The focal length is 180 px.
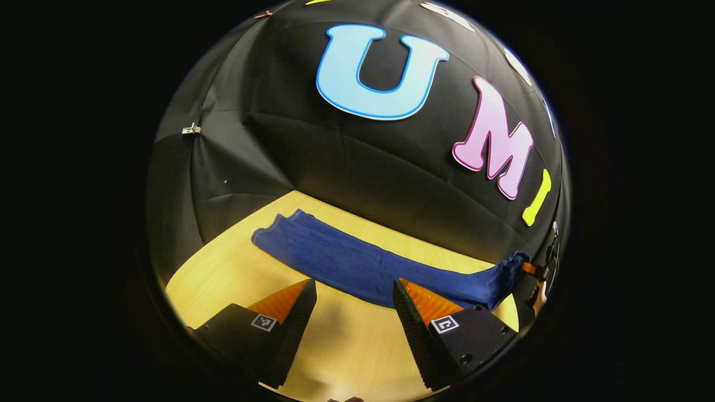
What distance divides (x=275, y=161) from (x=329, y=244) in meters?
0.362

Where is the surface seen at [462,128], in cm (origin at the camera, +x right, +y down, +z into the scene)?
(26.9, -22.0, 36.1)

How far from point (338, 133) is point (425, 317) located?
46.4 cm

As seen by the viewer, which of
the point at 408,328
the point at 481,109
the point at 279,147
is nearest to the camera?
the point at 408,328

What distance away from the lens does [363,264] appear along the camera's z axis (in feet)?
1.383

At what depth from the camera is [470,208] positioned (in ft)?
1.611

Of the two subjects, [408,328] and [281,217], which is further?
[281,217]

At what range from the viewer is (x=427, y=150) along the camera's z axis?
41.5 cm

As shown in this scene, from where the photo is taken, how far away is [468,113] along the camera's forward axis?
0.334 meters

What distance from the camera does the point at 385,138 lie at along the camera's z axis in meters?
0.416

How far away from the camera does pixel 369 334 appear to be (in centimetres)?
25.6

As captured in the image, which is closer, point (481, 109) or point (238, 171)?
point (481, 109)

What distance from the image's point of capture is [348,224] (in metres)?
0.574

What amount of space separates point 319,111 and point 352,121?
97 millimetres

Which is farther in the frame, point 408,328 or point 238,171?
point 238,171

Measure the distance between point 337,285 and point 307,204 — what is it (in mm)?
358

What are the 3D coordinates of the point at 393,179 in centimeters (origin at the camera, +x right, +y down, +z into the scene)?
(10.2, -7.7, 48.9)

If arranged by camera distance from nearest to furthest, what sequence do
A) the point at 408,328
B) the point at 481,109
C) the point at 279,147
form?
the point at 408,328 < the point at 481,109 < the point at 279,147

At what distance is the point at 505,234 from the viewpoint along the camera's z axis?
52.5 centimetres

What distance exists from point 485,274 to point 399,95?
0.660 meters

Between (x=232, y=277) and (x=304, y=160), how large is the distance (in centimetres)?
41.5

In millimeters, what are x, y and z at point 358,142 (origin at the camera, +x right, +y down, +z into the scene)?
(4, -180, 439)

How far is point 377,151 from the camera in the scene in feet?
1.460
